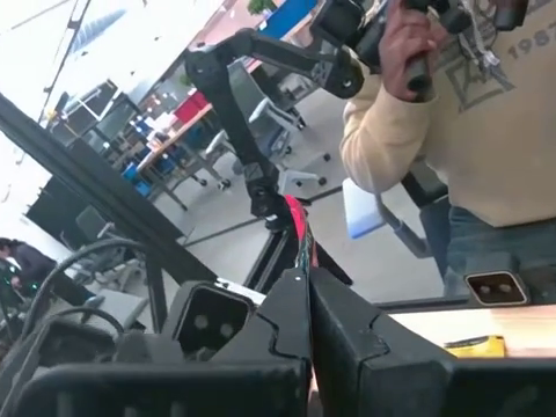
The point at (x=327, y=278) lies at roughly 96 millimeters from the camera.
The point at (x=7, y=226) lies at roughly 4156 millimeters from the camera.
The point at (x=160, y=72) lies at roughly 4586 millimeters from the camera.
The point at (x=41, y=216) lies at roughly 4552 millimeters from the camera.
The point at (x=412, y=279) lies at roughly 1611 millimeters from the camera.
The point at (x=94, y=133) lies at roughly 4561 millimeters from the camera.
